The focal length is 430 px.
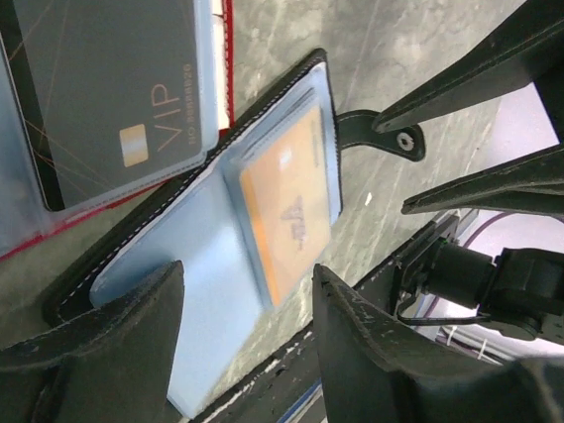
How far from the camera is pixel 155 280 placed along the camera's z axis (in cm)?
12.0

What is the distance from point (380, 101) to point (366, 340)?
0.218m

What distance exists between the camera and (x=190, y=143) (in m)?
0.138

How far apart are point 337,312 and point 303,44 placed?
0.428 ft

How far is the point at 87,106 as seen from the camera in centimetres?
10.5

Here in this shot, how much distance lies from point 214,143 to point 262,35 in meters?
0.048

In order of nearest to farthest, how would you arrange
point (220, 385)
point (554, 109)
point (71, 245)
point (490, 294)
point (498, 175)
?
point (71, 245) < point (498, 175) < point (554, 109) < point (220, 385) < point (490, 294)

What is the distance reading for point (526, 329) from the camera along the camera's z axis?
0.406 m

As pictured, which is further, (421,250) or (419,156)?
(421,250)

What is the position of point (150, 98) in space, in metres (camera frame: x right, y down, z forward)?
(-0.037, -0.032, 0.119)

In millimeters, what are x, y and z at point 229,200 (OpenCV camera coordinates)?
(-20, -4, 164)

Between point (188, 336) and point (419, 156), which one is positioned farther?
point (419, 156)

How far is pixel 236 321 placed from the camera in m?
0.193

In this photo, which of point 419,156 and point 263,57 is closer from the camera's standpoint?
point 263,57

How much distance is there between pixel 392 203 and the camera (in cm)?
35.2

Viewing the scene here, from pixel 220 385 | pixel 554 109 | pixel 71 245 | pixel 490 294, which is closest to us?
pixel 71 245

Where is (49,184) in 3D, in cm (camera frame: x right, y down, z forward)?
(-5.7, -0.7, 10.2)

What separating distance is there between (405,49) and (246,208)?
181 millimetres

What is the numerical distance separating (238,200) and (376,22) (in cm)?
14.0

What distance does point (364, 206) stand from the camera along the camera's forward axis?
0.304 m

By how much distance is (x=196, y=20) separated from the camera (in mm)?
125

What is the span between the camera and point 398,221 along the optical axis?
0.383 metres

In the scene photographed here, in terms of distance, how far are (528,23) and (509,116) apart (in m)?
0.594
